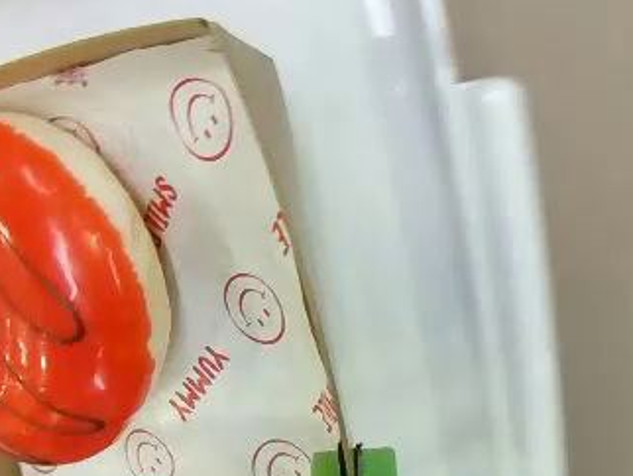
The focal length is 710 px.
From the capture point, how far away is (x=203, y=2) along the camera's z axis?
0.585ft

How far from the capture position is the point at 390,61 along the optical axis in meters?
0.190

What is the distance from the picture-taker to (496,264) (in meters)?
0.201

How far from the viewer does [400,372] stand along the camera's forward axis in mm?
213

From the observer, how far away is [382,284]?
0.673ft

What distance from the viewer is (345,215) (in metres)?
0.199

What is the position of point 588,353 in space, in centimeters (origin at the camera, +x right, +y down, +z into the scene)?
(9.1, 3.7, 22.4)

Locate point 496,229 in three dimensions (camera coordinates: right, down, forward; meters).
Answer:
(0.051, -0.003, 0.198)

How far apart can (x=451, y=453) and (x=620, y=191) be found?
101mm

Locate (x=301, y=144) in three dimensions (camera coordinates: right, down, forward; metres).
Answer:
(-0.004, -0.025, 0.191)

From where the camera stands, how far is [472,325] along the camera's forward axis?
21.1cm

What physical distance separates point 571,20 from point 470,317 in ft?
0.311

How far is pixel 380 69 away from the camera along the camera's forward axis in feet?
0.623

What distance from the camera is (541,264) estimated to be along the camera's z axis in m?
0.212
